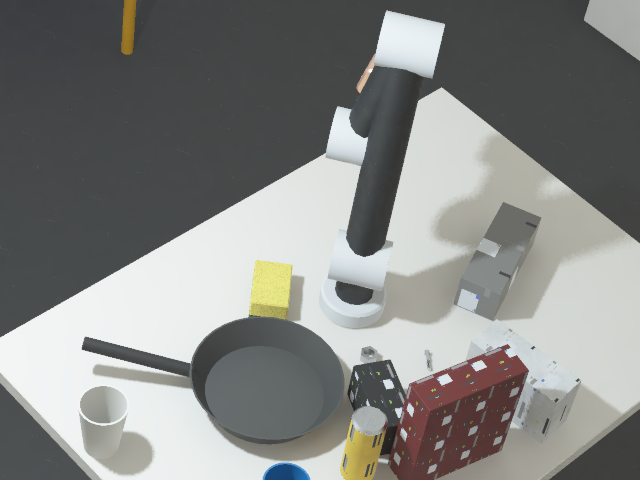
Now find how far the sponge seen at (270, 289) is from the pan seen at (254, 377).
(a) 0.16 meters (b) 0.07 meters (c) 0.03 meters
a
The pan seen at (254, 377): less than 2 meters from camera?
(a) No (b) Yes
a
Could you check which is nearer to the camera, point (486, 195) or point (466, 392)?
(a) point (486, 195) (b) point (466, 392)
b
